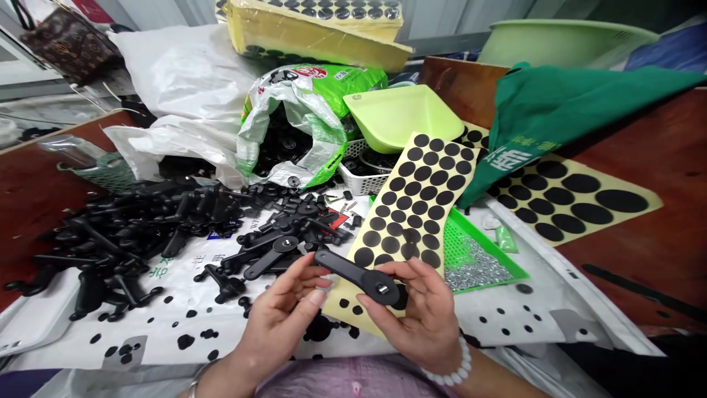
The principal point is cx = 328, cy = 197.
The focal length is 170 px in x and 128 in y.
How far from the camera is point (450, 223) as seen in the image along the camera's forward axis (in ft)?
1.13

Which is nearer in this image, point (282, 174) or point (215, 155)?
point (215, 155)

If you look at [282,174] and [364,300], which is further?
[282,174]

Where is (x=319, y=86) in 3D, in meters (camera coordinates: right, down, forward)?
(-0.019, -0.321, 0.373)

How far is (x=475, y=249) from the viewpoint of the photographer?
298 millimetres

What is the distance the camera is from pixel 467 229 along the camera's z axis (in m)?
0.32

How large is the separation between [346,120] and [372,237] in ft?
1.23

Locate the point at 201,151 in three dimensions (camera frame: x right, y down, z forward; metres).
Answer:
(-0.228, -0.111, 0.308)

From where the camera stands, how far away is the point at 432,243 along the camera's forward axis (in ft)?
0.97

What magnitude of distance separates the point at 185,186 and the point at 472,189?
0.57m

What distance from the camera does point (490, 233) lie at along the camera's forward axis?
0.33 m

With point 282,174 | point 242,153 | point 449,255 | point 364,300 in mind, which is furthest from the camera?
point 282,174

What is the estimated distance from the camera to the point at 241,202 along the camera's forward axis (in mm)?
429

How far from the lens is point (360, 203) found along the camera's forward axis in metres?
0.41

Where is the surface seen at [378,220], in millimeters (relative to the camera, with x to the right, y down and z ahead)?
(94, 57, 323)

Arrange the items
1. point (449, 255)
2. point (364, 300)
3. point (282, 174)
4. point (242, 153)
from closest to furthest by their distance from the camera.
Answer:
point (364, 300)
point (449, 255)
point (242, 153)
point (282, 174)

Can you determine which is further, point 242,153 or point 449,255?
point 242,153

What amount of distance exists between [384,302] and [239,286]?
234 mm

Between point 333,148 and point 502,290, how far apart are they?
426 millimetres

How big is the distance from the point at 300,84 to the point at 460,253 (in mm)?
528

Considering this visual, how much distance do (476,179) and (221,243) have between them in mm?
525

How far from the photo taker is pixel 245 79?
0.42 metres

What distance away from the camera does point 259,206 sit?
420 millimetres
